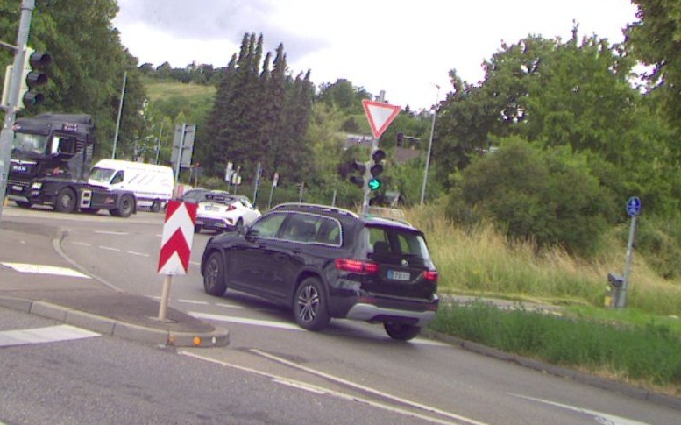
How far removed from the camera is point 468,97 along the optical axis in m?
45.5

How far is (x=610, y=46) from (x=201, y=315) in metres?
29.1

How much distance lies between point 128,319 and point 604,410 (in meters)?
5.04

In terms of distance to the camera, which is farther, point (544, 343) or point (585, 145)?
point (585, 145)

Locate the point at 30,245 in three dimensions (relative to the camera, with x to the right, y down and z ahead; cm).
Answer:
(-602, 63, 1615)

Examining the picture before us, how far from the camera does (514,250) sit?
2694 cm

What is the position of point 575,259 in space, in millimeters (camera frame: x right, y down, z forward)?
(7217, 1404, 28292)

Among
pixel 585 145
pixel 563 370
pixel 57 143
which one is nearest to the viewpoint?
pixel 563 370

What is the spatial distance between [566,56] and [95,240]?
23153 millimetres

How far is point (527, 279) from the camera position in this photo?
78.7ft

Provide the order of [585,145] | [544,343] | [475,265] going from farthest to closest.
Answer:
[585,145] > [475,265] > [544,343]

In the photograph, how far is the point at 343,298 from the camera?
11.3 meters

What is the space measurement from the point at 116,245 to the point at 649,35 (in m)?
12.7

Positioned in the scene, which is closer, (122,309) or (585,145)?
(122,309)

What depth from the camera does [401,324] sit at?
11.5 m

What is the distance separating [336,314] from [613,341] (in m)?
3.80

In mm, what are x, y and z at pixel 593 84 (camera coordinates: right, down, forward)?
(9782, -4876, 35424)

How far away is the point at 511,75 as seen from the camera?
4560 centimetres

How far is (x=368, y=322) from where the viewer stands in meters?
11.3

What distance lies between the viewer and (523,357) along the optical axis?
41.5 feet

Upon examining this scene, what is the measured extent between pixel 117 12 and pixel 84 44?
3.38m

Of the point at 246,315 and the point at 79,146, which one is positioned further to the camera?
the point at 79,146

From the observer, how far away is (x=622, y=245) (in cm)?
3030
